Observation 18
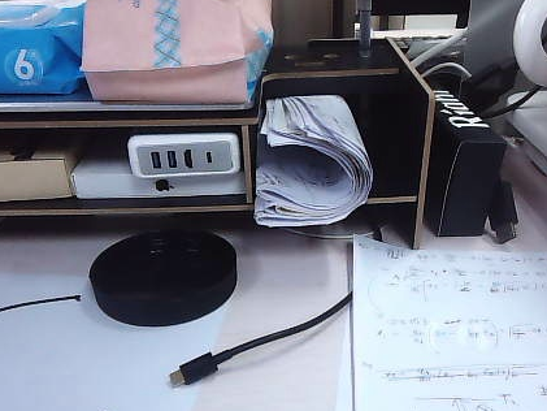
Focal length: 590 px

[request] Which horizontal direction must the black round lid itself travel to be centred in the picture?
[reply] Right.
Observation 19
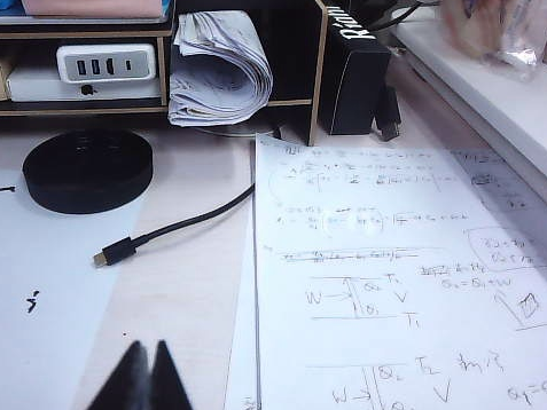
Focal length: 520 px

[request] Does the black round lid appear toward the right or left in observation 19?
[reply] Left.
